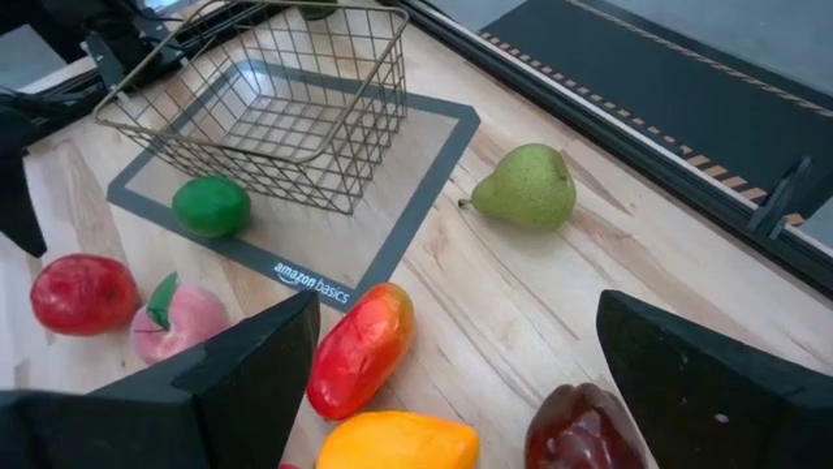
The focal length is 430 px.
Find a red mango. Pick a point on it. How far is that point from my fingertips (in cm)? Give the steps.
Where the fingertips would meet: at (462, 309), depth ≈ 10.9 cm
Red mango: at (362, 349), depth ≈ 32.2 cm
Forward = object depth − fingertip depth = 32.2 − 10.9 = 21.3 cm
Right of the fingertips ≈ -5.5 cm
Down from the fingertips ≈ 6.7 cm
Total distance = √(forward² + right² + down²) = √(21.3² + (-5.5)² + 6.7²) = 23.0 cm
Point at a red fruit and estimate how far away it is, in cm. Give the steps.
Position in the image: (85, 293)
Edge pixels: (70, 254), (96, 333)
Size in the image = √((96 − 70)² + (333 − 254)²) = 83 px
True size ≈ 7.8 cm
Distance from the camera = focal length × true size / size in the image = 430 × 7.8 / 83 = 40.4 cm
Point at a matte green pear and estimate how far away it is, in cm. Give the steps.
Position in the image: (525, 194)
Edge pixels: (494, 173), (574, 199)
Size in the image = √((574 − 494)² + (199 − 173)²) = 84 px
True size ≈ 7.5 cm
Distance from the camera = focal length × true size / size in the image = 430 × 7.5 / 84 = 38.4 cm
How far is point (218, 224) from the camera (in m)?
0.432
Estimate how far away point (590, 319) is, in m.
0.362
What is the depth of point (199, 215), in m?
0.425
